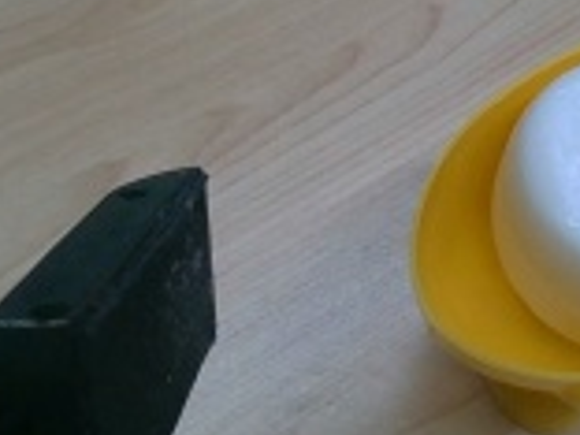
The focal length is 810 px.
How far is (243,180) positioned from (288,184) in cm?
1.3

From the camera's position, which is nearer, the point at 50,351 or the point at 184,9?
the point at 50,351

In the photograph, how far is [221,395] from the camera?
203mm

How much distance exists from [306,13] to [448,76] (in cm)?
5.3

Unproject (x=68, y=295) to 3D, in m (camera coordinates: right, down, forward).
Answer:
(-0.019, 0.007, 0.074)

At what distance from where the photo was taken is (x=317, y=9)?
27.1 centimetres

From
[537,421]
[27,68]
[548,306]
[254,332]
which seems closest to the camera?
[548,306]

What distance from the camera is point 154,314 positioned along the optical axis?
85mm

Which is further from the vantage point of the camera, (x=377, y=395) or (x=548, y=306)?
(x=377, y=395)

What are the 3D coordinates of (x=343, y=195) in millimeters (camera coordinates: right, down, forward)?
(16, -7, 232)

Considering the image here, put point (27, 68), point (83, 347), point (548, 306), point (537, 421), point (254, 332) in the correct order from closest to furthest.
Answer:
1. point (83, 347)
2. point (548, 306)
3. point (537, 421)
4. point (254, 332)
5. point (27, 68)

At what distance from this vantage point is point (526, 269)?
16.4 centimetres

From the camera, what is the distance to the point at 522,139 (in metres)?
0.167

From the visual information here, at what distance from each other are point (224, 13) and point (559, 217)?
0.502 ft

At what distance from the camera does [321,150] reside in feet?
0.789

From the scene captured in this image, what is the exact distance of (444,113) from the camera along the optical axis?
246 millimetres

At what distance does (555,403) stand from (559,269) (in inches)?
1.84

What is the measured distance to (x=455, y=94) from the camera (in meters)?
0.250

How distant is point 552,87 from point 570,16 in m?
0.110

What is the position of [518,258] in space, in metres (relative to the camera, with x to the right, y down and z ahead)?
(0.048, 0.009, 0.166)

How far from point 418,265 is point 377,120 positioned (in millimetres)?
96

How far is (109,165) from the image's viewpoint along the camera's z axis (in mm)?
240

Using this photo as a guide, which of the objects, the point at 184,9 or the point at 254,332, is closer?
the point at 254,332
